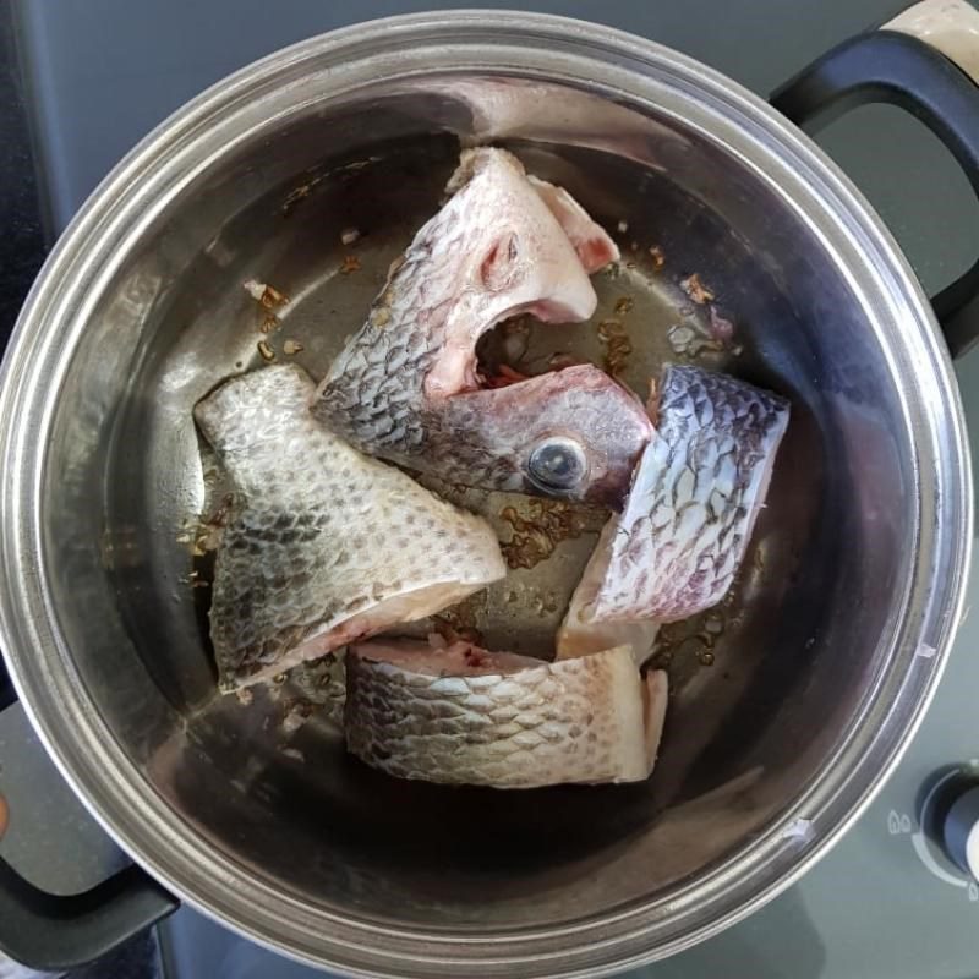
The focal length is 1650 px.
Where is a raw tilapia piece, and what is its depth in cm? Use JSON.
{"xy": [441, 335], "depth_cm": 41.1}
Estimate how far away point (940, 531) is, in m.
0.383
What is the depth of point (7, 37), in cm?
42.8
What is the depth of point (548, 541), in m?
0.452
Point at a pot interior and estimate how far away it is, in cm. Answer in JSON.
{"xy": [716, 662], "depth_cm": 45.3}
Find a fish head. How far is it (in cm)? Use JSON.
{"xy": [501, 262], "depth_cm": 41.2}
